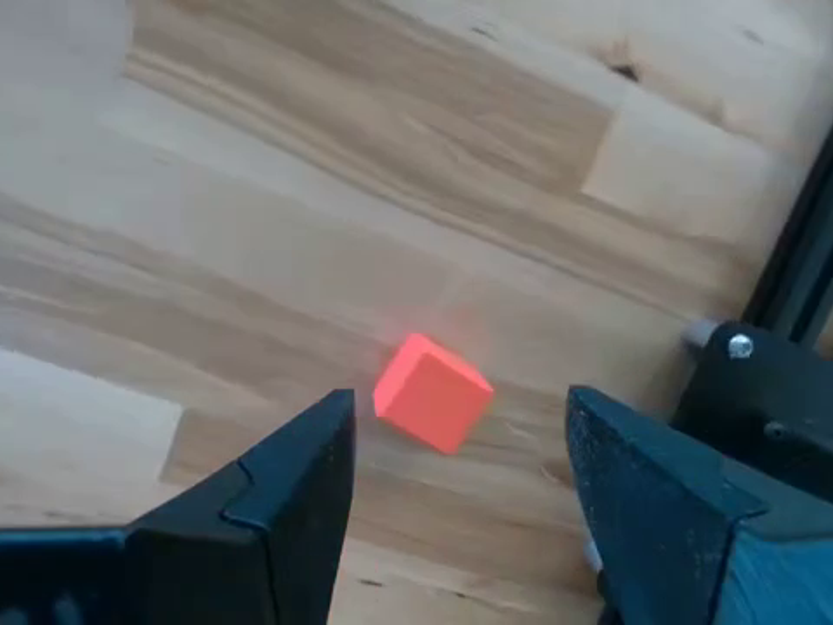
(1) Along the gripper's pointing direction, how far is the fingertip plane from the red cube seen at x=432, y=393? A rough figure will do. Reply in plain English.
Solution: Along the tool axis, the red cube seen at x=432, y=393 sits beyond the tool tip by 0.07 m.
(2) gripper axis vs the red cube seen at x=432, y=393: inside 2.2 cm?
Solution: no
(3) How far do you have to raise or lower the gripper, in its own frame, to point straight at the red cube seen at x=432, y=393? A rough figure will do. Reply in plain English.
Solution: The gripper's vertical error to the red cube seen at x=432, y=393, expressed in its own frame, is 0.04 m down.
